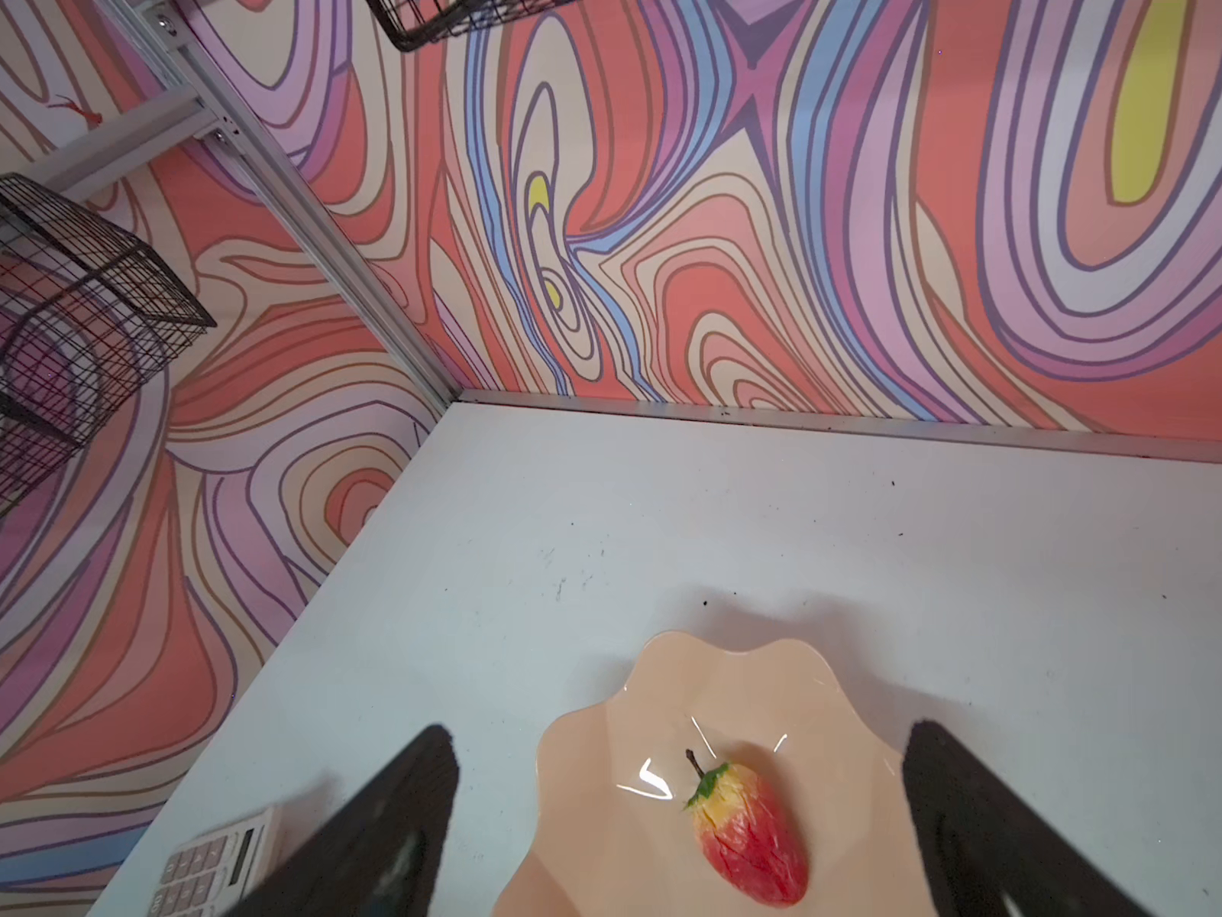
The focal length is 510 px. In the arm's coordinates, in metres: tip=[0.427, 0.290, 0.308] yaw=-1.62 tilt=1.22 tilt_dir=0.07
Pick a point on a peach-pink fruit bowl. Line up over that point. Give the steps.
Peach-pink fruit bowl: at (604, 738)
Where the gripper would land: (815, 884)
Gap right in the image ≈ -0.125 m
Gap up in the image ≈ 0.075 m
Image right, in the arm's axes = (cos(yaw), sin(yaw)) = (cos(-1.62), sin(-1.62)) = (-0.049, -0.999)
Image up, in the arm's axes = (-sin(yaw), cos(yaw)) = (0.999, -0.049)
Move = gap right × image right + gap up × image up = -0.125 × (-0.049, -0.999) + 0.075 × (0.999, -0.049) = (0.081, 0.121) m
New position = tip + move = (0.427, 0.290) + (0.081, 0.121) = (0.508, 0.411) m
Length of the move = √(0.081² + 0.121²) = 0.146 m
Lined up before moving (within 0.02 m)? 0.146 ≥ 0.02, so no
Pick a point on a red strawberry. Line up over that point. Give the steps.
Red strawberry: at (750, 834)
Where the gripper would land: (815, 884)
Gap right in the image ≈ -0.029 m
Gap up in the image ≈ 0.020 m
Image right, in the arm's axes = (cos(yaw), sin(yaw)) = (cos(-1.62), sin(-1.62)) = (-0.049, -0.999)
Image up, in the arm's axes = (-sin(yaw), cos(yaw)) = (0.999, -0.049)
Move = gap right × image right + gap up × image up = -0.029 × (-0.049, -0.999) + 0.020 × (0.999, -0.049) = (0.021, 0.028) m
New position = tip + move = (0.427, 0.290) + (0.021, 0.028) = (0.448, 0.318) m
Length of the move = √(0.021² + 0.028²) = 0.035 m
Lined up before moving (within 0.02 m)? 0.035 ≥ 0.02, so no
